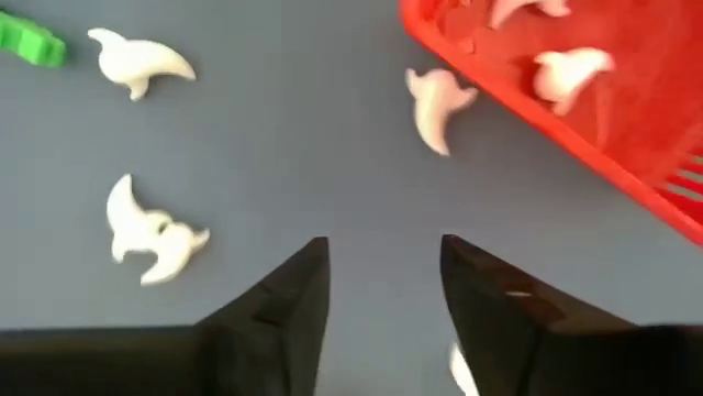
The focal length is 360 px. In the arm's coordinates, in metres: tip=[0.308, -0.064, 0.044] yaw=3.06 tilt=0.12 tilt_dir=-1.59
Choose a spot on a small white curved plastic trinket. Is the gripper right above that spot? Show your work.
Small white curved plastic trinket: pixel (135, 59)
Spot straight below the gripper: (374, 211)
Error right in the image ≈ -0.090 m
Error up in the image ≈ 0.063 m
Image right, in the arm's axes = (cos(yaw), sin(yaw)) = (cos(3.06), sin(3.06)) = (-0.997, 0.082)
Image up, in the arm's axes = (-sin(yaw), cos(yaw)) = (-0.082, -0.997)
Move = error right · image right + error up · image up = -0.090 · (-0.997, 0.082) + 0.063 · (-0.082, -0.997) = (0.085, -0.070) m
Target = tip + move = (0.308, -0.064) + (0.085, -0.070) = (0.393, -0.134) m
Length of the move = √(0.085² + (-0.070)²) = 0.110 m
Lined up (within 0.02 m)? 0.110 ≥ 0.02, so no
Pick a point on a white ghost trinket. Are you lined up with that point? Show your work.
White ghost trinket: pixel (147, 231)
Spot straight below the gripper: (374, 211)
Error right in the image ≈ -0.099 m
Error up in the image ≈ -0.007 m
Image right, in the arm's axes = (cos(yaw), sin(yaw)) = (cos(3.06), sin(3.06)) = (-0.997, 0.082)
Image up, in the arm's axes = (-sin(yaw), cos(yaw)) = (-0.082, -0.997)
Move = error right · image right + error up · image up = -0.099 · (-0.997, 0.082) + (-0.007) · (-0.082, -0.997) = (0.099, -0.001) m
Target = tip + move = (0.308, -0.064) + (0.099, -0.001) = (0.407, -0.065) m
Length of the move = √(0.099² + (-0.001)²) = 0.099 m
Lined up (within 0.02 m)? 0.099 ≥ 0.02, so no
